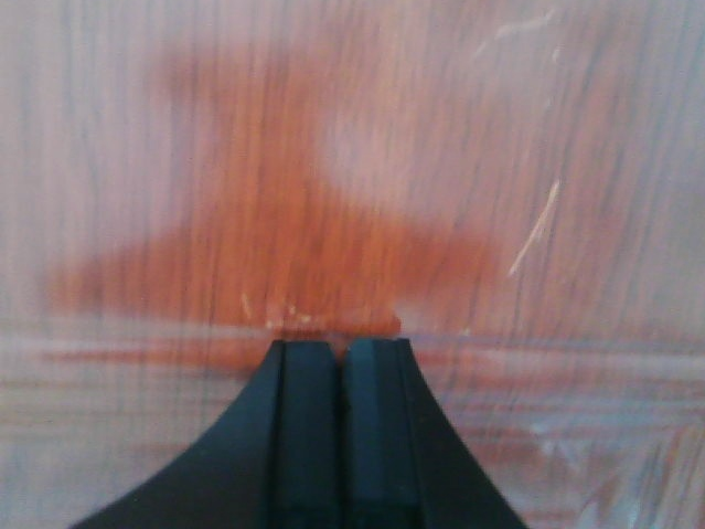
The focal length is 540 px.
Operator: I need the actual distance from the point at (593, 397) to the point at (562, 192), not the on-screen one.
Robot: about 0.049 metres
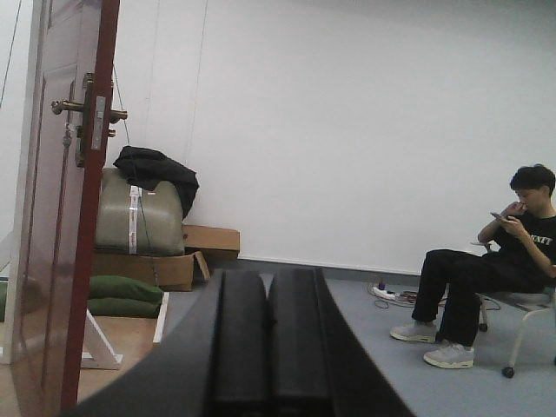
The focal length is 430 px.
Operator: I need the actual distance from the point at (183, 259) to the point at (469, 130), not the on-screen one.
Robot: about 2.709 metres
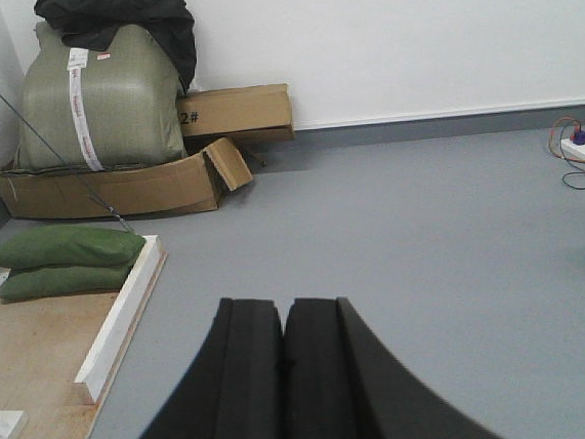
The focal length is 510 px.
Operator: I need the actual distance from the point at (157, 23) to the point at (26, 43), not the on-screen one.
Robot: about 0.765 metres
